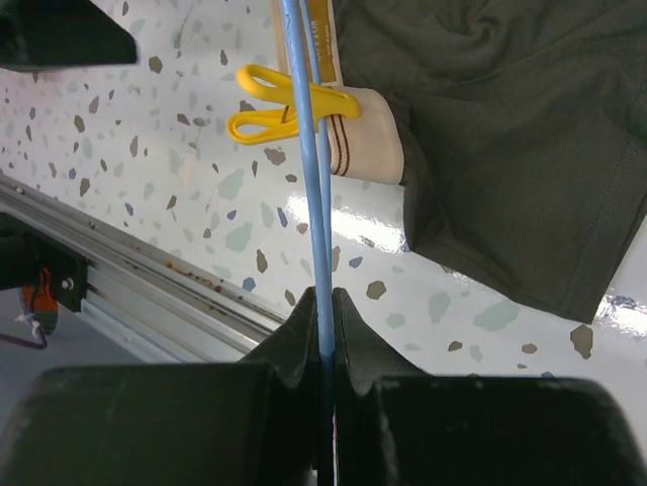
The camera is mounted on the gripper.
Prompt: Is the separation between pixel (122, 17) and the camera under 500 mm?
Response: Yes.

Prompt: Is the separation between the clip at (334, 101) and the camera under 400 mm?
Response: Yes.

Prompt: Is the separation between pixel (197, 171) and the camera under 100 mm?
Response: No.

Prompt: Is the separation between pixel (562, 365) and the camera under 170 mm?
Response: No.

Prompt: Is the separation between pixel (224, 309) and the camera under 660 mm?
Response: Yes.

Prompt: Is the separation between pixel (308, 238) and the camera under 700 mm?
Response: Yes.

